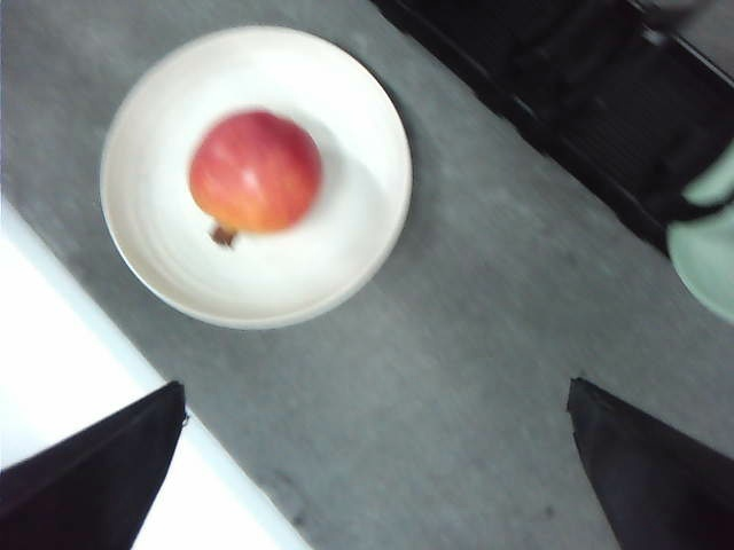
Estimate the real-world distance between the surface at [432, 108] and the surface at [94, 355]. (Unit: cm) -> About 28.8 cm
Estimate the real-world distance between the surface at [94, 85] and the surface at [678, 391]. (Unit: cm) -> About 45.1 cm
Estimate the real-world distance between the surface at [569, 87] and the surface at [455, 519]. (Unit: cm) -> About 29.1 cm
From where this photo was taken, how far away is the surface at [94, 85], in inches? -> About 14.6 in
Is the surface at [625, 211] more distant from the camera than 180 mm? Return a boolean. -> True
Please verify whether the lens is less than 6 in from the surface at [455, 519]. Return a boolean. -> False
